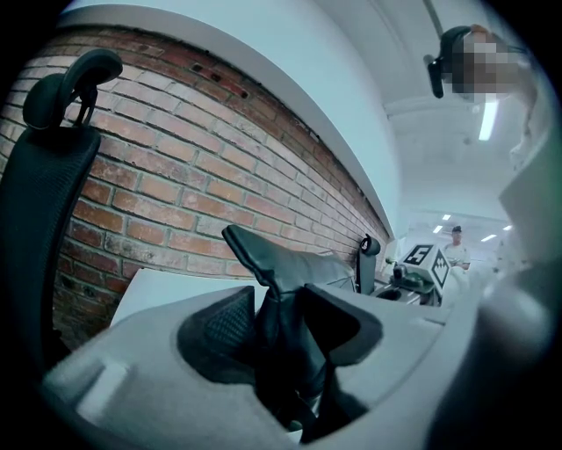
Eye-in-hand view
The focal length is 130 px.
Could you check if the surface at (348,193) is closer to the camera than 60 cm?

No.

What's the depth of the surface at (208,149) in this frame (centimeters)? Use a full sentence.

The z-distance from the camera to the surface at (208,149) is 33.0 cm.

What's the range from the camera to the surface at (300,172) (centimeters)? Use a full sentence.

From the lens, the surface at (300,172) is about 55.5 cm away.

In this picture, how far from the camera is the surface at (200,129) (centimeters)? Use a full sentence.

The camera is separated from the surface at (200,129) by 30.4 cm.

Need depth of the surface at (357,271) from the camera. [centimeters] Use a full sentence.

The camera sees the surface at (357,271) at a depth of 87.8 cm.

How much distance separates the camera from the surface at (183,179) (centimeters)? Use a full sentence.

In camera coordinates, the surface at (183,179) has a depth of 30.5 cm.

i need the depth for the surface at (200,168)
[centimeters] Use a full sentence.

The z-distance from the camera to the surface at (200,168) is 32.7 cm.

